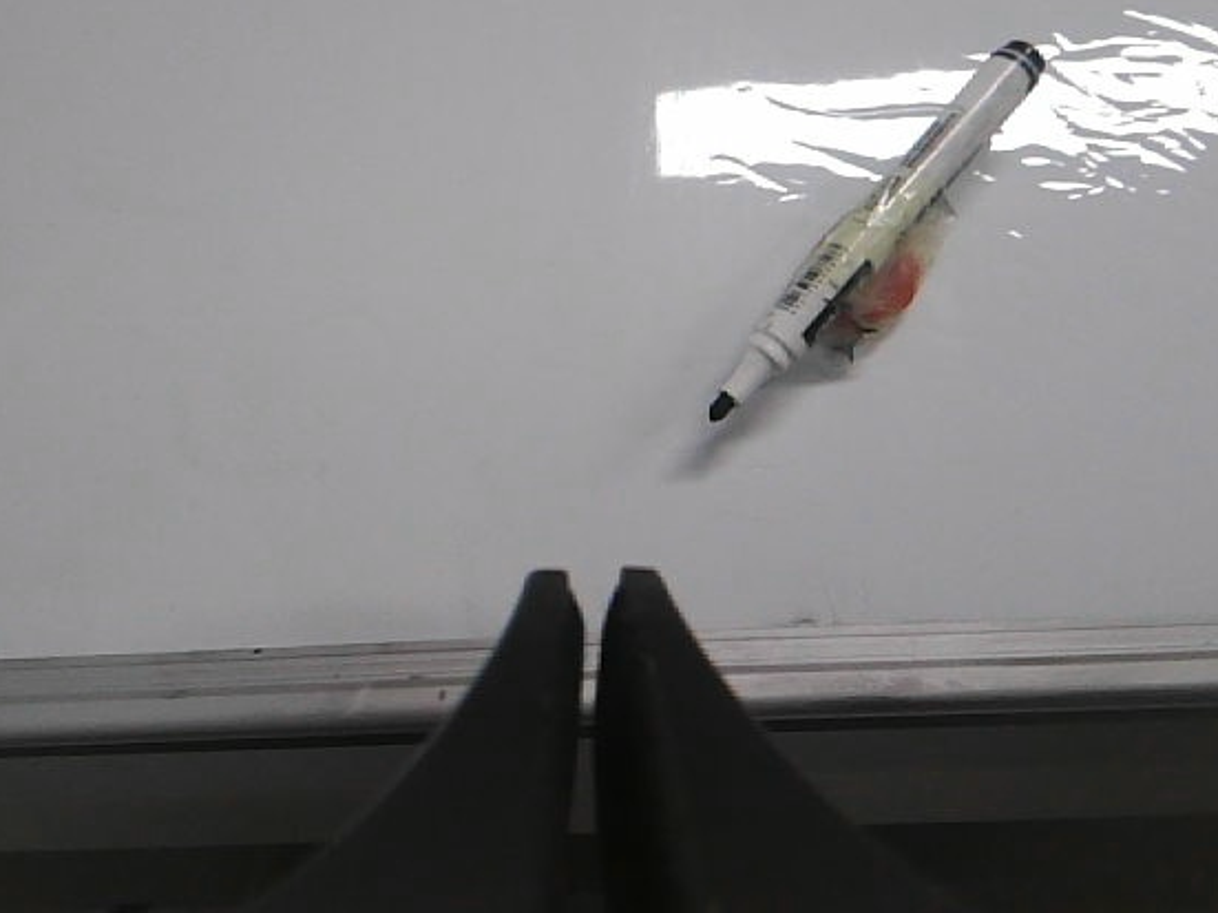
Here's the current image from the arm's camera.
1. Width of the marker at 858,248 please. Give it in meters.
0.015 meters
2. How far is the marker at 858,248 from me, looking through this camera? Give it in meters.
0.286 meters
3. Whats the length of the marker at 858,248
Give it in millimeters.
134 millimeters
